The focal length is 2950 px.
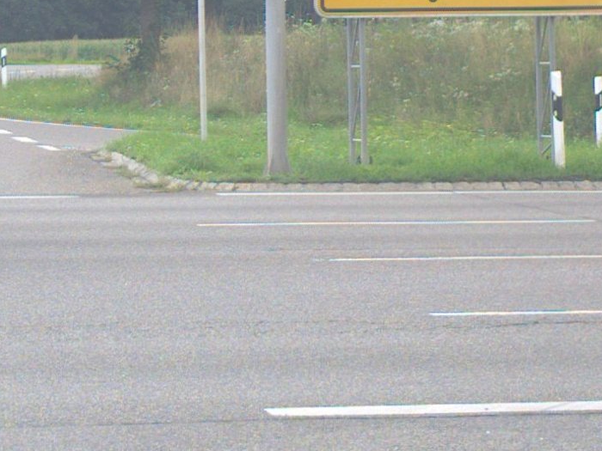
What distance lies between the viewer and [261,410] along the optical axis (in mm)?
12145

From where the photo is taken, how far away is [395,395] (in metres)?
12.7

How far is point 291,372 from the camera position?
13327 millimetres

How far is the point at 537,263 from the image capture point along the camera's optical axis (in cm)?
1931

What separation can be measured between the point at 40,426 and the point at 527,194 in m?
15.2

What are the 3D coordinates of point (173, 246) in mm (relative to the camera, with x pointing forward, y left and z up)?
(20245, 876, -141)

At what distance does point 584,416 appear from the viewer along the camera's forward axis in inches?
473

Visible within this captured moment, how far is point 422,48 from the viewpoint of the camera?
51.6 m

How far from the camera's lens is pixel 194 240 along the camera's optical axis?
67.8 ft

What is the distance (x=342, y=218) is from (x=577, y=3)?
780 cm

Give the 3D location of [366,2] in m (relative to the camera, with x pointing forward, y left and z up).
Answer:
(29.69, -0.66, 2.24)

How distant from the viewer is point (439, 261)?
1925cm

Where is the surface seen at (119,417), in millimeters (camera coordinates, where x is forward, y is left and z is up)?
(11998, 736, -774)

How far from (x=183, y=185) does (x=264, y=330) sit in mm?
12522

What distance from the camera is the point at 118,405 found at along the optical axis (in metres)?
12.3
